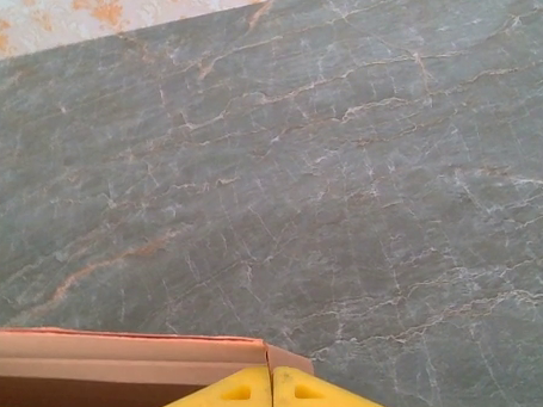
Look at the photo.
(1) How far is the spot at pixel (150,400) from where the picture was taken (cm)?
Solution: 13.6
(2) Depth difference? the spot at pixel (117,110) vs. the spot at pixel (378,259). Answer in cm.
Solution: 14.9
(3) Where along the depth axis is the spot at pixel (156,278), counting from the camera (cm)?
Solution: 27.9
